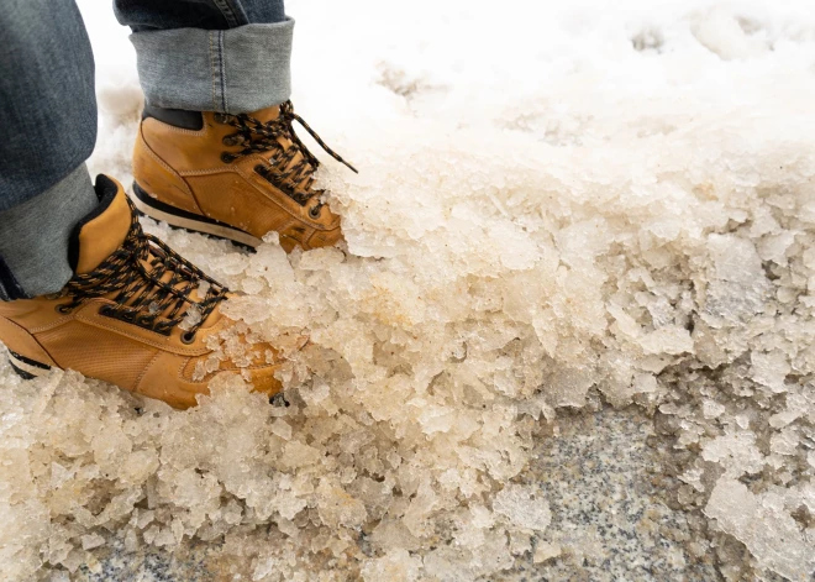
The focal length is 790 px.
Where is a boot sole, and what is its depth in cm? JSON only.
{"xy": [189, 219], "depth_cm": 93.5}
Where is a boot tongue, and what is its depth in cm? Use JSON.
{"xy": [101, 226], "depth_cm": 70.5}
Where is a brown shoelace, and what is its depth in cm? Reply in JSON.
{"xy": [146, 284], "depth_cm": 77.7}
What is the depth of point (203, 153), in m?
0.873
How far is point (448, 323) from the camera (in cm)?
85.8
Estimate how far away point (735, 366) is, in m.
0.843
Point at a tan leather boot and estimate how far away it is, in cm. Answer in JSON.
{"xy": [232, 176], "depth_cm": 88.9}
